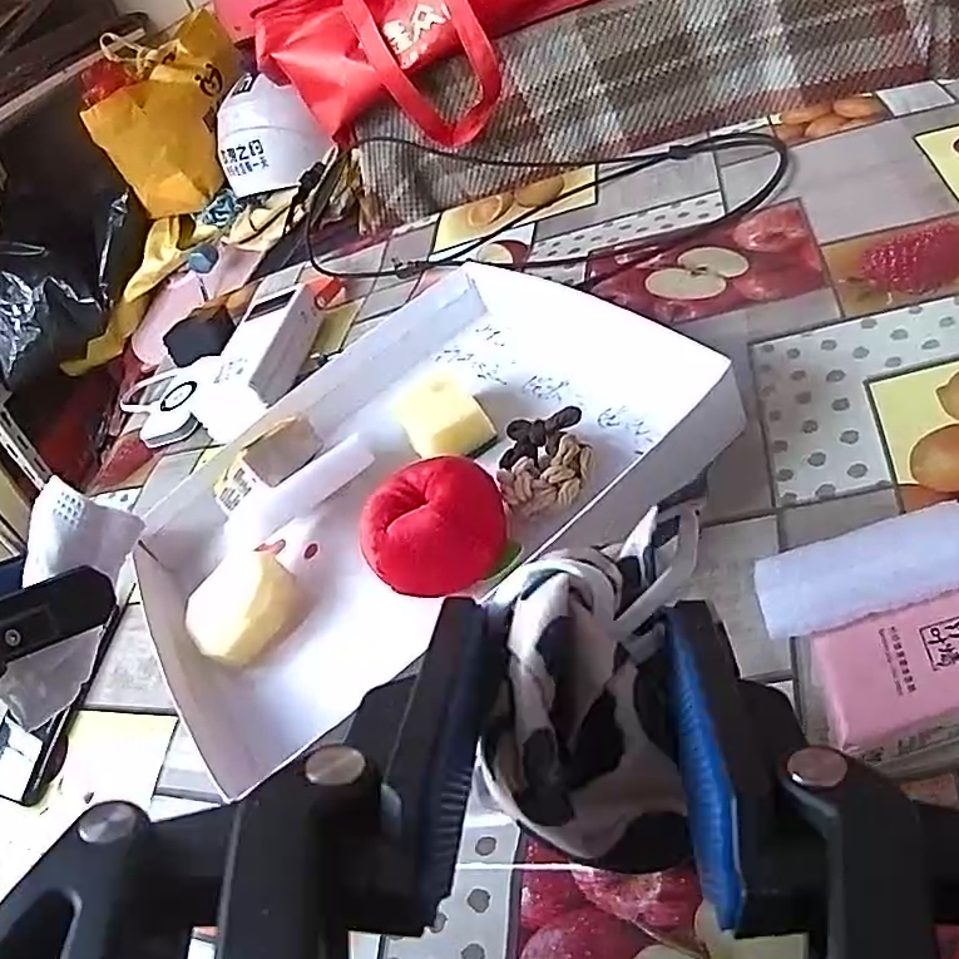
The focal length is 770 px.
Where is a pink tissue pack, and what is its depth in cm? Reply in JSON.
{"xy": [922, 671], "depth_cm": 22.8}
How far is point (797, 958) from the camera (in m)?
0.195
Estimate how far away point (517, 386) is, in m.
0.469
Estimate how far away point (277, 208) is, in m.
0.931
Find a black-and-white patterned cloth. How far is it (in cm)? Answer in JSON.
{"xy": [583, 690], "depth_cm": 11.4}
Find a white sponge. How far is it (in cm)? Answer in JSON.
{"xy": [878, 571], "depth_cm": 25.4}
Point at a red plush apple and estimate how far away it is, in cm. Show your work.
Location: (433, 523)
Opposite edges: (360, 526), (509, 526)
Apparent size = 509 - 360 = 149 px
Real size: about 6.9 cm
Depth = focal length * real size / apparent size = 770 * 6.9 / 149 = 35.7 cm
